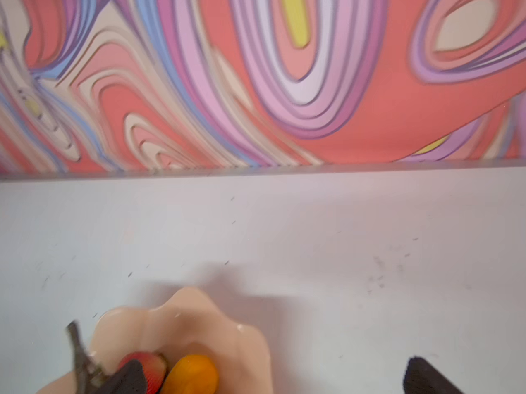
What's the left-right separation from the fingertips to the yellow-orange elongated fruit? Answer in millimetres. Answer: Left by 78 millimetres.
Along the approach axis only, how far from the fingertips to the yellow-orange elongated fruit? Answer in millimetres. Answer: 115 millimetres.
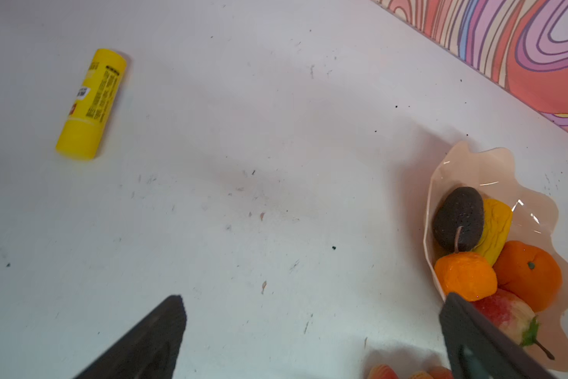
What's the left-right separation from the fingertips to the peach-pink fruit bowl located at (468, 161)? Answer in millimetres. Answer: Right by 227 millimetres.
Along the approach axis only, how far from the fingertips to the yellow fruit? Answer in millimetres. Answer: 197 millimetres.
